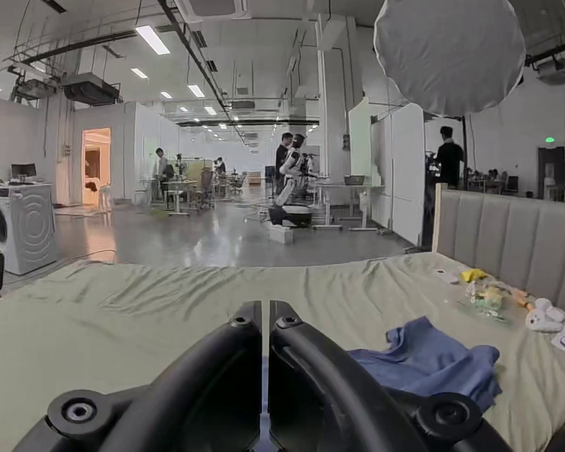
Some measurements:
Depth to point (444, 249), please. [feet]
4.1

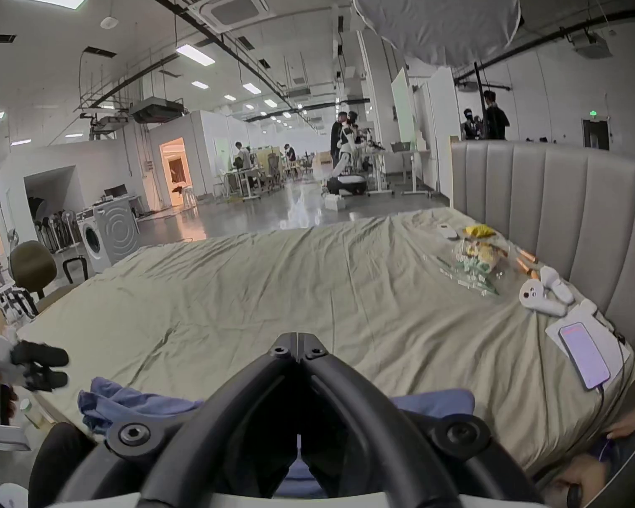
Depth to point (353, 42), please. [feet]
16.2

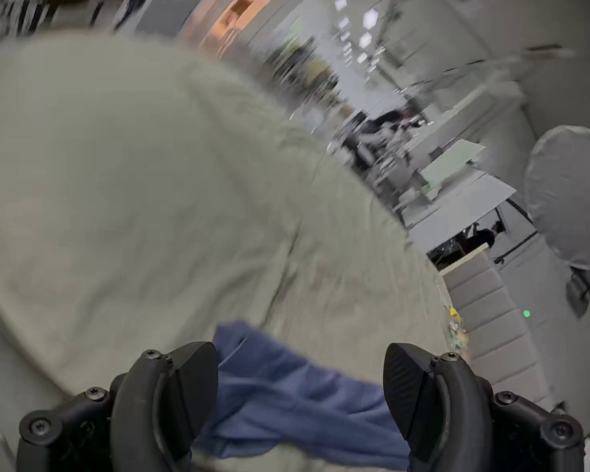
Depth to point (437, 280), please. [feet]
3.9

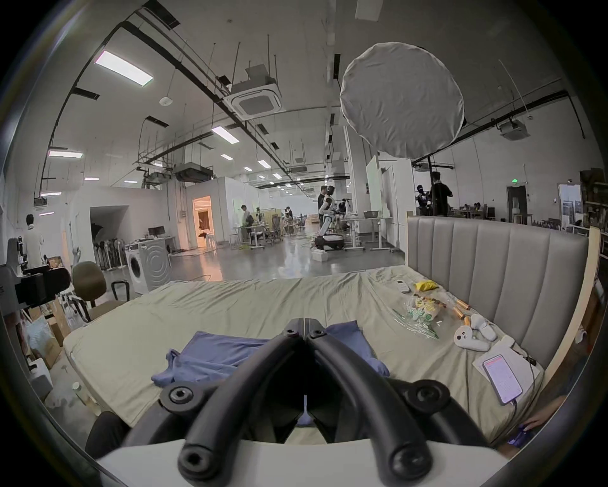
Depth to point (443, 332), please. [feet]
1.4

